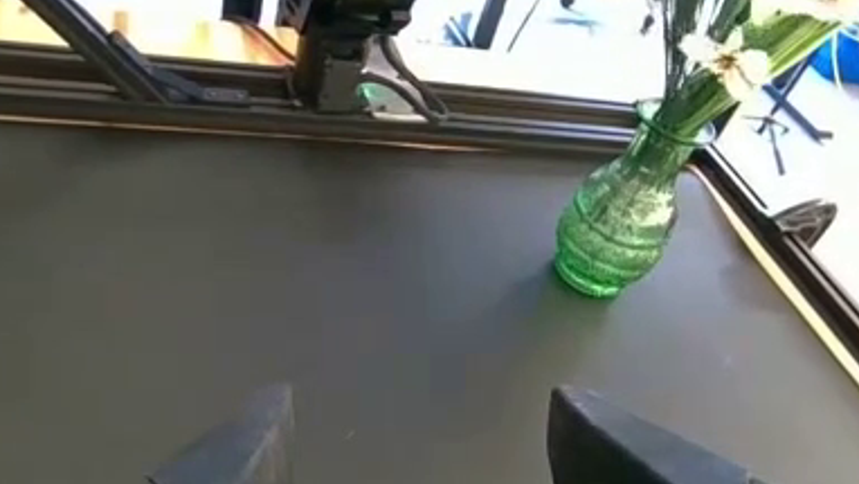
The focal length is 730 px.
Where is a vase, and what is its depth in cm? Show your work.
Position in the image: (619, 214)
Edge pixels: (584, 294), (662, 124)
Size in pixels = √((662 - 584)² + (294 - 124)²) = 187 px
Real size ≈ 12.6 cm
Distance = focal length × real size / size in pixels = 730 × 12.6 / 187 = 49.2 cm
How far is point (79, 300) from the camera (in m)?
0.426
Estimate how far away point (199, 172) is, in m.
0.535
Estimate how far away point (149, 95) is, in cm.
54.9
